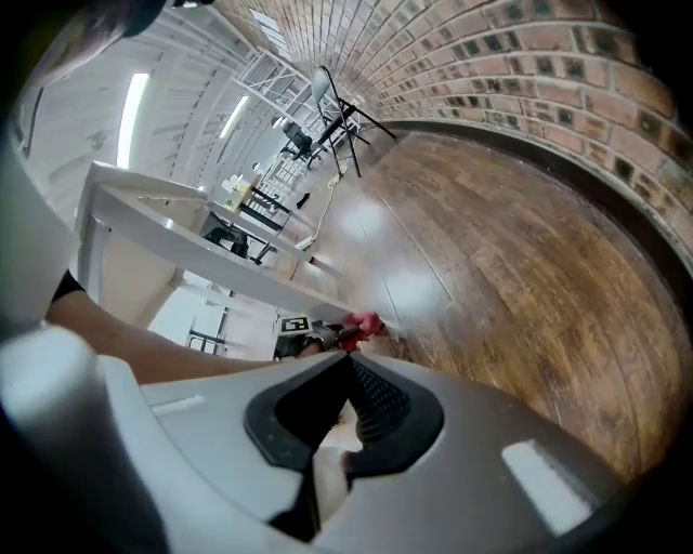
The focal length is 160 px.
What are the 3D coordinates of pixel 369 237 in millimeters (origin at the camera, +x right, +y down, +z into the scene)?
(89, -162, 748)

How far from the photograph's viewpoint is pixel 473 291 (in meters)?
0.356

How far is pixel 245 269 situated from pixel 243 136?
6.124m

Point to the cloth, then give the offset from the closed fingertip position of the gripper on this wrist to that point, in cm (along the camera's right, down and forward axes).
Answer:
[364,324], offset (4.1, 7.5, 28.8)

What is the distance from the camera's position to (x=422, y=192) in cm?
61.9

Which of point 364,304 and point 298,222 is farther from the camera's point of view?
point 298,222

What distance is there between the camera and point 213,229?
5.093 feet

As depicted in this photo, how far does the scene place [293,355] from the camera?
272mm

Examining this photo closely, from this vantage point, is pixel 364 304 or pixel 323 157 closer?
pixel 364 304

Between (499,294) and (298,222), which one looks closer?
(499,294)

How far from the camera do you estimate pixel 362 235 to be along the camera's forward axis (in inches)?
31.51

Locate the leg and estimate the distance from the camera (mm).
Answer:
(206,253), 211 mm

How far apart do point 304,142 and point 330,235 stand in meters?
3.444

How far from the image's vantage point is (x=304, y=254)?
1061mm

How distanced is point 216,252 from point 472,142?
3.155ft

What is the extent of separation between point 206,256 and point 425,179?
80.8 cm

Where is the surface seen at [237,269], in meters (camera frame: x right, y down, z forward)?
(-0.192, -0.004, 0.247)

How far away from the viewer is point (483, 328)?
30.7 centimetres

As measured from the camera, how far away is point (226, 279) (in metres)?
0.243
